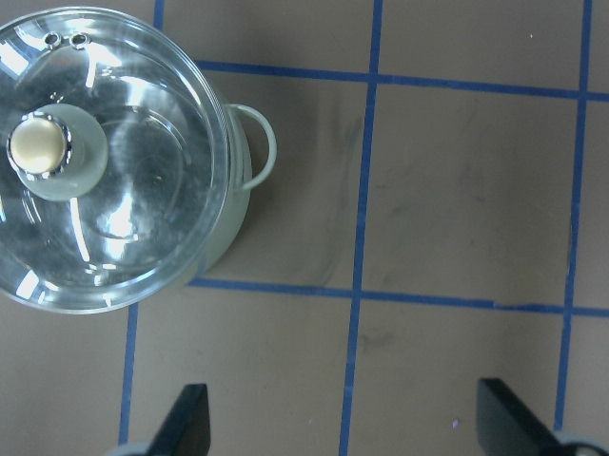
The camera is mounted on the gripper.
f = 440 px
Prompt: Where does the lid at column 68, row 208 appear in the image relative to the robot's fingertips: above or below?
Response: above

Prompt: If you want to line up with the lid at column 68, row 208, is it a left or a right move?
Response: left

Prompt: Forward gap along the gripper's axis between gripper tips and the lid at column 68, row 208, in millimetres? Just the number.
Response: 262

